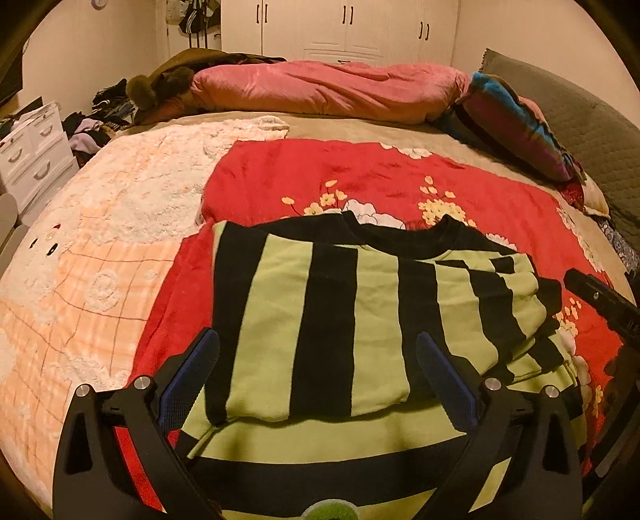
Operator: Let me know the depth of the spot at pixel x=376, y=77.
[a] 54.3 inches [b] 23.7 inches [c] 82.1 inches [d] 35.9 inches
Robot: [b] 23.7 inches
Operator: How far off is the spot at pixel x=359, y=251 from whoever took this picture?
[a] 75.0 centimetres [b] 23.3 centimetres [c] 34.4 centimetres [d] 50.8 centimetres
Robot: [b] 23.3 centimetres
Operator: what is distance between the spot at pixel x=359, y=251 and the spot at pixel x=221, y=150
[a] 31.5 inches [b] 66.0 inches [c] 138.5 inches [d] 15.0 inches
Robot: [d] 15.0 inches
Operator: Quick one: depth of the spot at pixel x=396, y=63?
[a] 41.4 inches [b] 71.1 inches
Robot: [b] 71.1 inches
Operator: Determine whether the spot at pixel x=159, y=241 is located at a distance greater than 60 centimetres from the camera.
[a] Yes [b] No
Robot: [b] No
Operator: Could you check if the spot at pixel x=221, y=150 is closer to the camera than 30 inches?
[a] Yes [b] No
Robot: [a] Yes
